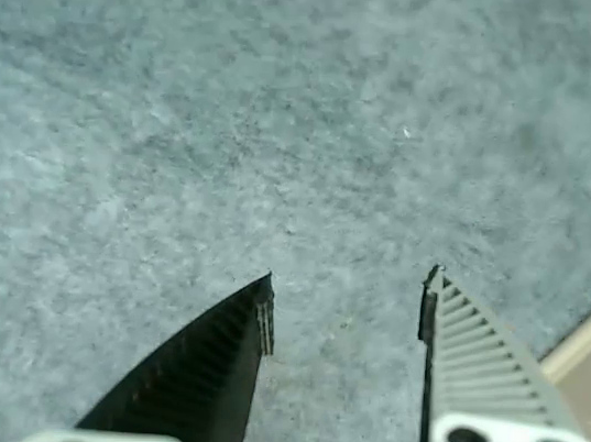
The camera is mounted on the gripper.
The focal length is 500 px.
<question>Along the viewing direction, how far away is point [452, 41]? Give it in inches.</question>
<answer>5.2 in</answer>
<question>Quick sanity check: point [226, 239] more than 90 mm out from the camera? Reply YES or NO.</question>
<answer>YES</answer>
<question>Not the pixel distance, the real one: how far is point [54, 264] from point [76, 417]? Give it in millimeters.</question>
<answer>56 mm</answer>
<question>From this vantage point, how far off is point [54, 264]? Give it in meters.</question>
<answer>0.152 m</answer>
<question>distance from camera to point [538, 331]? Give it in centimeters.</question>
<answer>16.1 cm</answer>
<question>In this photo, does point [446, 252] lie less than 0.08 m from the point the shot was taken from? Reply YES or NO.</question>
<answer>NO</answer>
